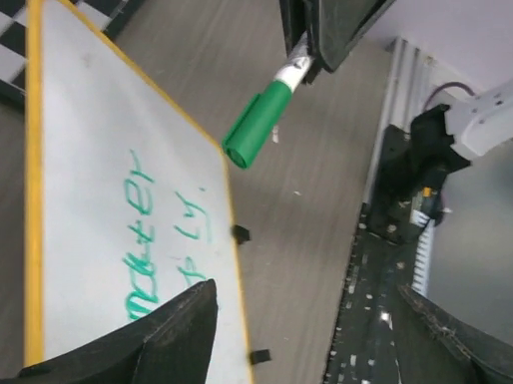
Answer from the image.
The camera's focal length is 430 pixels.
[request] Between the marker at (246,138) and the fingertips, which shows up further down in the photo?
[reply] the fingertips
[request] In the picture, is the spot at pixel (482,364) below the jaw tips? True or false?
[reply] true
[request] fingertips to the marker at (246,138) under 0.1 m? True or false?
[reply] true
